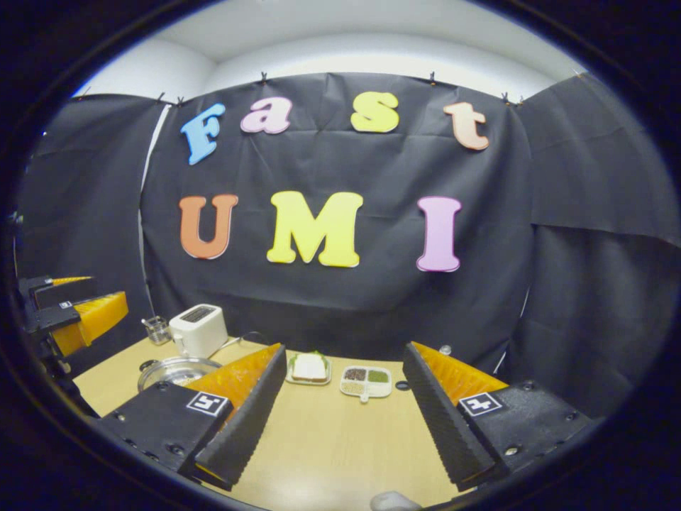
Along the camera's viewing axis, the spot at pixel (305, 343) is 35.6in out.
The spot at pixel (301, 257) is at a depth of 34.7in.
The spot at pixel (216, 185) has a depth from the camera of 33.0in.
The distance between the lens and the spot at pixel (267, 161) is 34.1in.
The depth at the spot at pixel (272, 116) is 33.1in.
From where the picture was taken, the spot at pixel (389, 120) is about 30.9in away.
